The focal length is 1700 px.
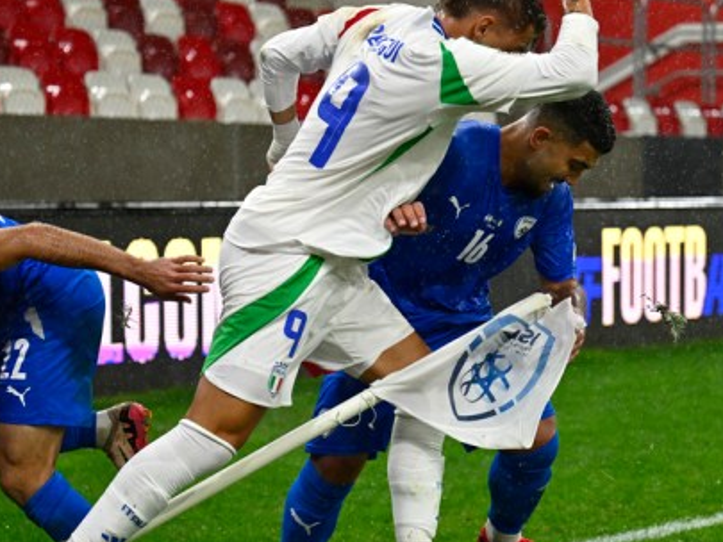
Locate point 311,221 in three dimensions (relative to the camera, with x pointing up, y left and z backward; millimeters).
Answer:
(119, 122, -4140)

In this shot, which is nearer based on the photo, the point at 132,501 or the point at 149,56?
the point at 132,501

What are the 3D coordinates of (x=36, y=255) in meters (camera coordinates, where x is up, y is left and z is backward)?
(0.04, 0.77, -4.01)

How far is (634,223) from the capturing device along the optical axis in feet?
40.3

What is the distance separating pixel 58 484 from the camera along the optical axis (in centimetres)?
433

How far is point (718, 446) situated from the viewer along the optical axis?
811 centimetres

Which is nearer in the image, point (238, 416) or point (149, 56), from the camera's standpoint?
point (238, 416)

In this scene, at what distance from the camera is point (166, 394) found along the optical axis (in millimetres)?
9693

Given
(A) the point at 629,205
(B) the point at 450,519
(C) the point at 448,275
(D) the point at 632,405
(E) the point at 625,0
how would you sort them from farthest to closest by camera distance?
(E) the point at 625,0, (A) the point at 629,205, (D) the point at 632,405, (B) the point at 450,519, (C) the point at 448,275

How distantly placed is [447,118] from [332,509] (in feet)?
3.85

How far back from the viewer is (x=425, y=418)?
14.2 ft

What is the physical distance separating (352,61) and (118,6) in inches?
397

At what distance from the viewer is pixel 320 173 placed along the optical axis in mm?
4166

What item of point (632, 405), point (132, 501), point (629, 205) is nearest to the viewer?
point (132, 501)

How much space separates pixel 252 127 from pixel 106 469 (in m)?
3.75

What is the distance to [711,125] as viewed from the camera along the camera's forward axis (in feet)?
51.9

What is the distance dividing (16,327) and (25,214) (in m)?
4.77

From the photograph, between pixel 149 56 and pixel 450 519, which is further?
pixel 149 56

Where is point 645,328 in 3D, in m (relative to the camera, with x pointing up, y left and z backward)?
(-0.43, -2.08, -12.55)

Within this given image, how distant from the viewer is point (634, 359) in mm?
11729

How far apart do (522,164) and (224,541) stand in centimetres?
212

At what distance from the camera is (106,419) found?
471 cm

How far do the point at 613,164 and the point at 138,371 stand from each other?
4885mm
